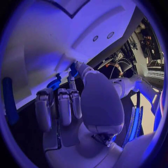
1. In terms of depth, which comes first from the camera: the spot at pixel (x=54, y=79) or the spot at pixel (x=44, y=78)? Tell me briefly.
The spot at pixel (x=44, y=78) sits closer.
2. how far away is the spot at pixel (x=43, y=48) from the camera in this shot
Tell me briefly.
Its depth is about 4.3 cm.
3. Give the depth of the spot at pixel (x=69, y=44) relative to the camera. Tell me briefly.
Maybe 6.7 cm.
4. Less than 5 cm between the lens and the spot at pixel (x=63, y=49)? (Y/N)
N
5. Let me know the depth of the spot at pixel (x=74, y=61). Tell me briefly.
12.3 cm from the camera.
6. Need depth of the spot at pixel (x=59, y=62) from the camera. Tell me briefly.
The spot at pixel (x=59, y=62) sits about 9.0 cm away.
